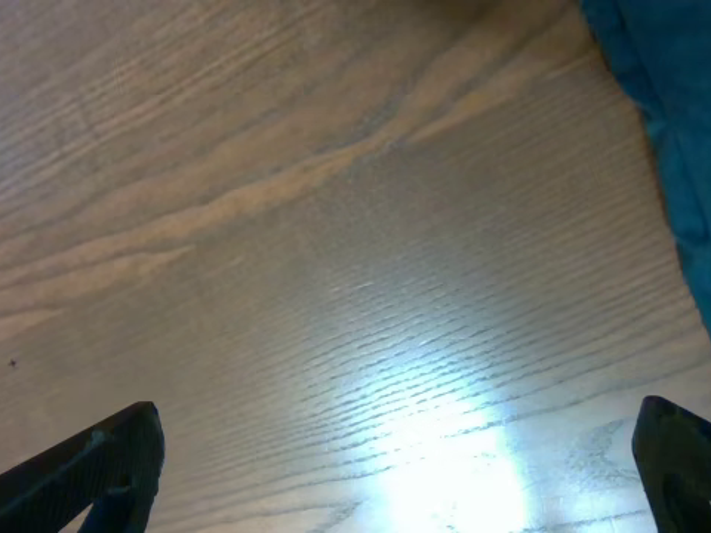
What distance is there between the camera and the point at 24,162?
0.310m

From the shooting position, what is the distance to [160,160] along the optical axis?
0.288 meters

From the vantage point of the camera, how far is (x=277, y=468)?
30.2 centimetres

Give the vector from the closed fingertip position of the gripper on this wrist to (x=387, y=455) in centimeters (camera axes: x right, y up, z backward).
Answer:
(1.2, -7.7, -18.9)

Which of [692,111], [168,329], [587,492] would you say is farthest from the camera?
[168,329]

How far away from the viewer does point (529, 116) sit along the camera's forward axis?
0.771 feet

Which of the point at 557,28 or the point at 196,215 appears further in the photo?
the point at 196,215

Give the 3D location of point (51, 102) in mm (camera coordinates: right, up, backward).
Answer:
(-180, 97, -298)

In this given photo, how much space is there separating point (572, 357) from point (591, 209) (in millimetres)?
79

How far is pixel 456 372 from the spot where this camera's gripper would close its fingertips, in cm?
17.9

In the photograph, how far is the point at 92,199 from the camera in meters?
0.303

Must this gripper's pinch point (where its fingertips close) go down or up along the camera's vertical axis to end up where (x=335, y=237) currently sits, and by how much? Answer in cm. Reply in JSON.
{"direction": "up", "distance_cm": 5.1}

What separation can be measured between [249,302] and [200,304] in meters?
0.032

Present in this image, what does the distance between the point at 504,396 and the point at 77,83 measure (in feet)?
0.999

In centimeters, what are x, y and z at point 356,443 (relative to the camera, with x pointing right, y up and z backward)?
(0.1, -10.5, -28.7)

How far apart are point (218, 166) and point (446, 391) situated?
0.182 m

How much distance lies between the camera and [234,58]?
0.267 m

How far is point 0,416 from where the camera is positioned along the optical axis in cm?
34.8

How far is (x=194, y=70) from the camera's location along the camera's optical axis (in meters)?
0.274

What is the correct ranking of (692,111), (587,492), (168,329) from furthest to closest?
1. (168,329)
2. (587,492)
3. (692,111)

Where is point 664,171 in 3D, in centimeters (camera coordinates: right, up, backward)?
(14.9, 4.6, -21.9)

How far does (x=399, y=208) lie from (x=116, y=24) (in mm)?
192

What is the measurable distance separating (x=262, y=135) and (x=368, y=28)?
0.080m

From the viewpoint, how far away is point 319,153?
0.867ft

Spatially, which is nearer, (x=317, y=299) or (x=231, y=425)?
(x=317, y=299)

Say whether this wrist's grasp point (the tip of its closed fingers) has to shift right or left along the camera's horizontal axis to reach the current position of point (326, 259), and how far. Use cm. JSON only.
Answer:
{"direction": "left", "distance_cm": 2.3}

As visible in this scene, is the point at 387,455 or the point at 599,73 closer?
the point at 599,73
